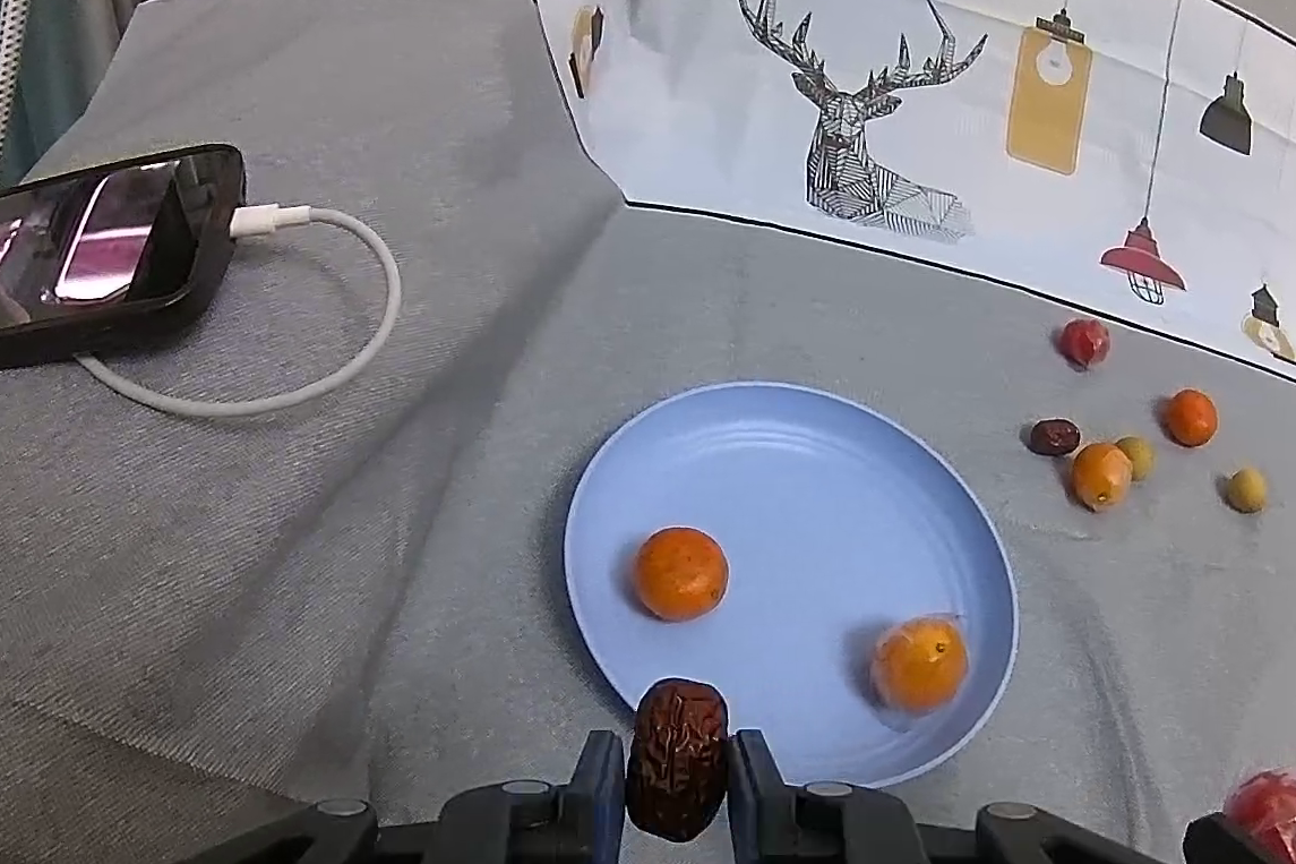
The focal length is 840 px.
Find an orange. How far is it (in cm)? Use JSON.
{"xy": [680, 570], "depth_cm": 33.1}
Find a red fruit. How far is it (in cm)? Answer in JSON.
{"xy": [1284, 810], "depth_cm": 15.8}
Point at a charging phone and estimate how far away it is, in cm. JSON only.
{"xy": [58, 268], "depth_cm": 17.6}
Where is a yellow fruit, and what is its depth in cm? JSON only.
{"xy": [1246, 493], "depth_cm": 44.6}
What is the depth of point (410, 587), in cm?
32.4
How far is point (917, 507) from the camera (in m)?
0.395
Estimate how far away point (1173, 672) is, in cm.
37.7
